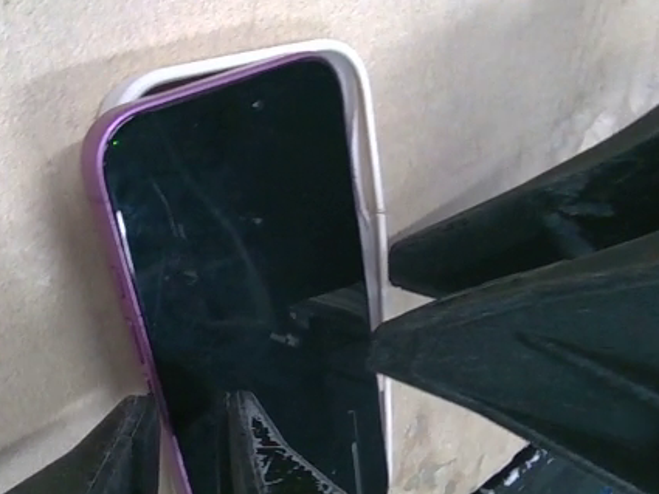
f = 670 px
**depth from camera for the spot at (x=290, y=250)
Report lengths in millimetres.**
About 161 mm.

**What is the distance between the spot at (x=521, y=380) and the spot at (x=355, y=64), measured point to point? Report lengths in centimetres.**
About 8.7 cm.

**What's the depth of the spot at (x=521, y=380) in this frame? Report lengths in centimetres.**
About 15.7 cm.

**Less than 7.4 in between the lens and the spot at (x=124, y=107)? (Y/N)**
Y.

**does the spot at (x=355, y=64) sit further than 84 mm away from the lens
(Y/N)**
Y.

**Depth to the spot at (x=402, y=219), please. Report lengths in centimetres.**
About 22.1 cm.

